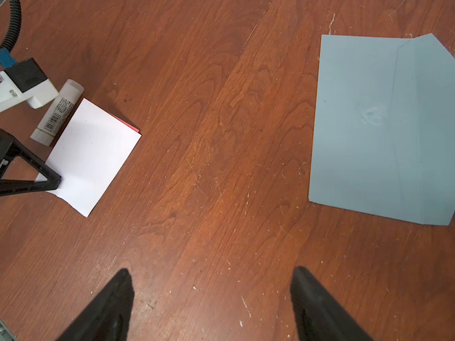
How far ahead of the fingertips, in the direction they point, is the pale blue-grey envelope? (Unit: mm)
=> 180
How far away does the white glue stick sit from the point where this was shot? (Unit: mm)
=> 335
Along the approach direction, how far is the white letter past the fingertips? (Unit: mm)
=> 221
